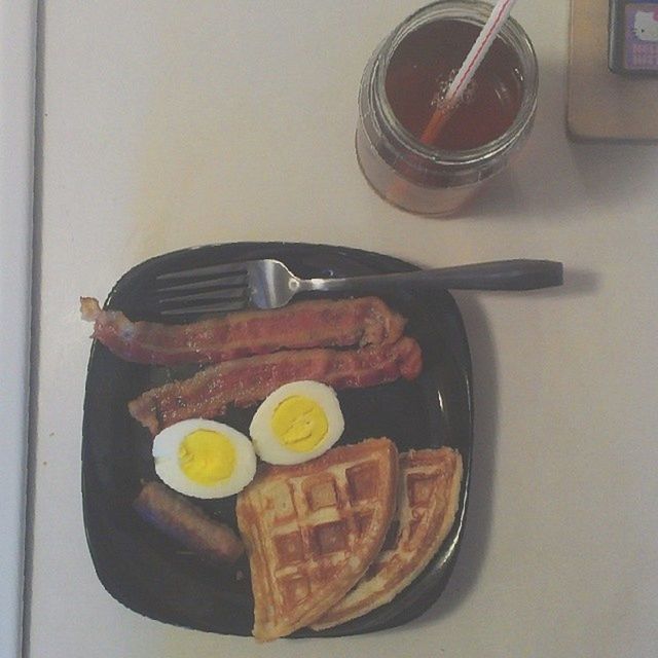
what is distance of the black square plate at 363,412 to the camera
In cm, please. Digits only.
69.1
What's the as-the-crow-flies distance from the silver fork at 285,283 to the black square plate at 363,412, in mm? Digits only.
79
